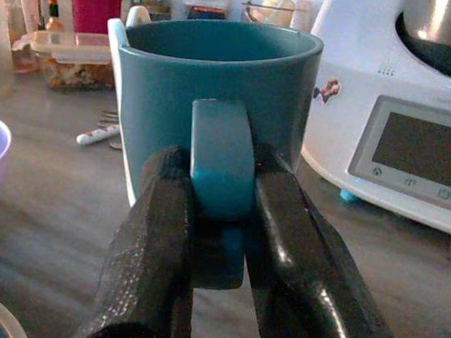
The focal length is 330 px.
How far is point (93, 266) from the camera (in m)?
0.209
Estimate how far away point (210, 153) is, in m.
0.075
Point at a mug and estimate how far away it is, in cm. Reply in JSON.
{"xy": [248, 72], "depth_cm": 9.2}
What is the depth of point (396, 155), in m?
0.264
